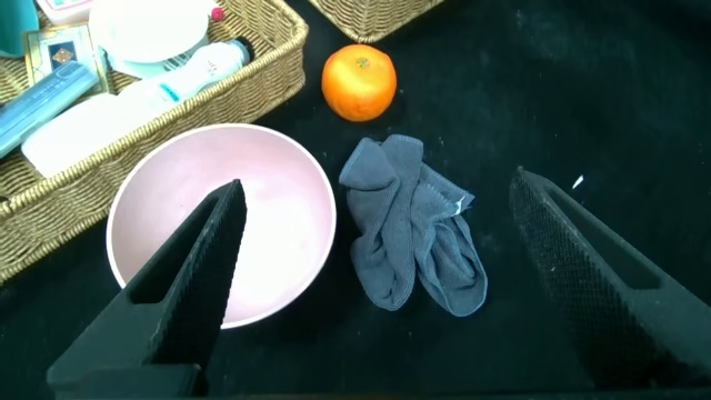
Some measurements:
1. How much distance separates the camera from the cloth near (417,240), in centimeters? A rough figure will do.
26
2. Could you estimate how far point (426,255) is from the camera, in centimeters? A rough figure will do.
26
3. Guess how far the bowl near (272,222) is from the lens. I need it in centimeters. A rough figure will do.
30
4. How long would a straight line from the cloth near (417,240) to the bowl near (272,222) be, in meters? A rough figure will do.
0.12
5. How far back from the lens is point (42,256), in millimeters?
280
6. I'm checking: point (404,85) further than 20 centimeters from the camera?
yes
